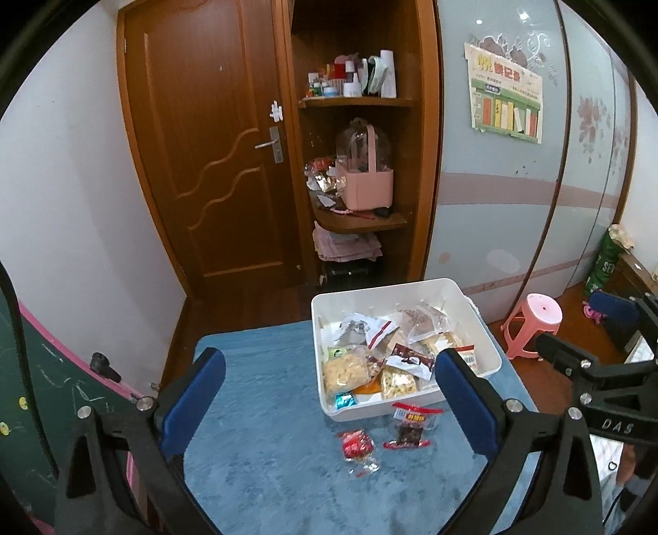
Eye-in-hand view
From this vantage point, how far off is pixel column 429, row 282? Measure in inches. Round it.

20 in

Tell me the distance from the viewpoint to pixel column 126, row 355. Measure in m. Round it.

0.82 m

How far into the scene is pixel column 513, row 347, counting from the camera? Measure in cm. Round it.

106 cm

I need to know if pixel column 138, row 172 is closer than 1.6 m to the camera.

yes

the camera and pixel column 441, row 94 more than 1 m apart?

no

